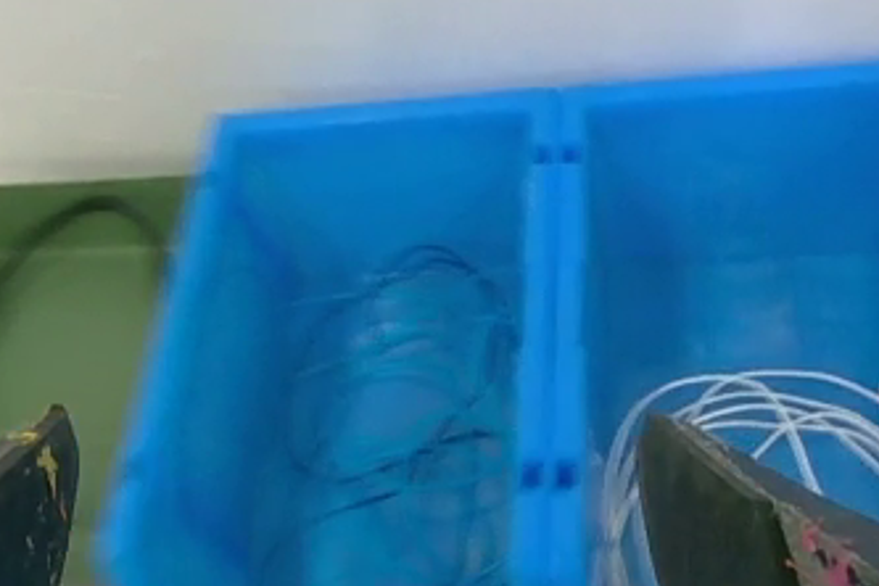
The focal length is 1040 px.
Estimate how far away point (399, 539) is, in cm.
44.3
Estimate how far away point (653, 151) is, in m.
0.430
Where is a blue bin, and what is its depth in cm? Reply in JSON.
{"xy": [325, 542], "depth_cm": 45.1}
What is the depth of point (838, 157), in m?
0.418
